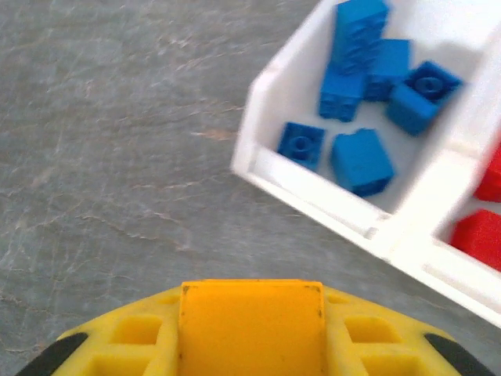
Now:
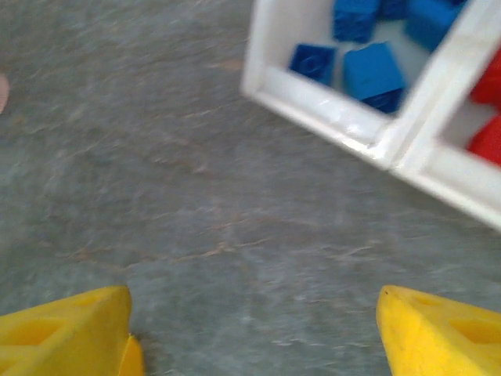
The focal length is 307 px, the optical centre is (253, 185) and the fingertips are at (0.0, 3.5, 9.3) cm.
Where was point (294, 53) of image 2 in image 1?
[283, 131]
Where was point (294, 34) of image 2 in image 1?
[283, 112]
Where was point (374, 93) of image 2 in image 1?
[365, 180]
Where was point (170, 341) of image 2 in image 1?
out of view
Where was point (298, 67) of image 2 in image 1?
[287, 146]
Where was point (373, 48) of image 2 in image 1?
[362, 135]
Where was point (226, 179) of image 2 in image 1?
[213, 260]
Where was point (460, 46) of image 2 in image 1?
[454, 153]
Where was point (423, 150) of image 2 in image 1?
[420, 247]
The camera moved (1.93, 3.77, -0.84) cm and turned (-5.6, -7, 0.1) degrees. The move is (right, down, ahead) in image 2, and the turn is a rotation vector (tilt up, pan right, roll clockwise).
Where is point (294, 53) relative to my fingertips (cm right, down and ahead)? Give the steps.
In image 1: (283, 131)
Lens distortion: small
With the camera's turn undone = (283, 131) rotated by (5.6, 7, -0.1) degrees = (323, 98)
Parallax in y = 98 - 53 = 45 px
Pixels from centre = 98 - 185 = -87 px
Depth = (focal length * move down - pixels from centre * move ahead) / parallax = (307 * 3.77 - (-87) * (-0.84)) / 45 = (1157.39 - 73.08) / 45 = 1084.31 / 45 = 24.1 cm
Right of the camera = (x - centre x) * depth / focal length = (294 - 253) * 24.1 / 307 = 3.2 cm
Down from the camera = (y - centre y) * depth / focal length = (53 - 185) * 24.1 / 307 = -10.4 cm
From the fingertips = (right, down, depth) - fingertips = (3.2, -10.4, 24.1) - (0.0, 3.5, 9.3) = (3.2, -13.9, 14.8) cm
Between the fingers? no
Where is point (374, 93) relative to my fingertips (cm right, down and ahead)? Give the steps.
In image 1: (365, 180)
Lens distortion: small
With the camera's turn undone = (365, 180) rotated by (5.6, 7, -0.1) degrees = (411, 148)
Parallax in y = 148 - 93 = 55 px
Pixels from centre = 148 - 185 = -37 px
Depth = (focal length * move down - pixels from centre * move ahead) / parallax = (307 * 3.77 - (-37) * (-0.84)) / 55 = (1157.39 - 31.08) / 55 = 1126.31 / 55 = 20.5 cm
Right of the camera = (x - centre x) * depth / focal length = (374 - 253) * 20.5 / 307 = 8.1 cm
Down from the camera = (y - centre y) * depth / focal length = (93 - 185) * 20.5 / 307 = -6.1 cm
From the fingertips = (right, down, depth) - fingertips = (8.1, -6.1, 20.5) - (0.0, 3.5, 9.3) = (8.1, -9.6, 11.2) cm
Between the fingers? no
